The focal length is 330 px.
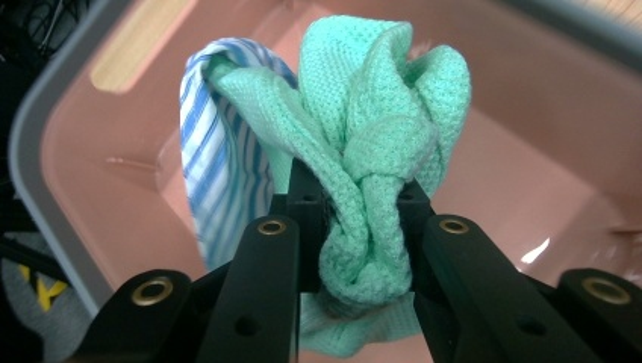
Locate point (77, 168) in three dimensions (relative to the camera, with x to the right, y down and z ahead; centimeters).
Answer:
(-14.1, -0.7, 19.0)

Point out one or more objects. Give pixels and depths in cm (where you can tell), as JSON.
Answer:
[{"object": "blue-and-white striped cloth", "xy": [208, 174]}, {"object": "bunched mint-green waffle cloth", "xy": [379, 142], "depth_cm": 8.8}]

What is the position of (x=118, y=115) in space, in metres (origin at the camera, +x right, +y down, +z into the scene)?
(-0.126, -0.041, 0.204)

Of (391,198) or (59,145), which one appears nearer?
(391,198)

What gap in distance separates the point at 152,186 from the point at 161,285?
200mm

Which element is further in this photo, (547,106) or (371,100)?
(547,106)

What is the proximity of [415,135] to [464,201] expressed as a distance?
108 mm

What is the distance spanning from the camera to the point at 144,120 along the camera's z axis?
220 mm

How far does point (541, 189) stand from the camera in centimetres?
16.9

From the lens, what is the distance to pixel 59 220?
158 mm

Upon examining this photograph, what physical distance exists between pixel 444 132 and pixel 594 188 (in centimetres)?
11.8

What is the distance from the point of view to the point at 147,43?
0.19 meters

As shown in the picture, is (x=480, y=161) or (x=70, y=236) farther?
(x=480, y=161)

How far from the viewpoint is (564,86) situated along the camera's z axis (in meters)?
0.13

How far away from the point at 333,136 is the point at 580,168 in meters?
0.14

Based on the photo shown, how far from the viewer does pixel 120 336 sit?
51mm

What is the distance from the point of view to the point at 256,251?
0.07m

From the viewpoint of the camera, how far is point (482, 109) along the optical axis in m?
0.18
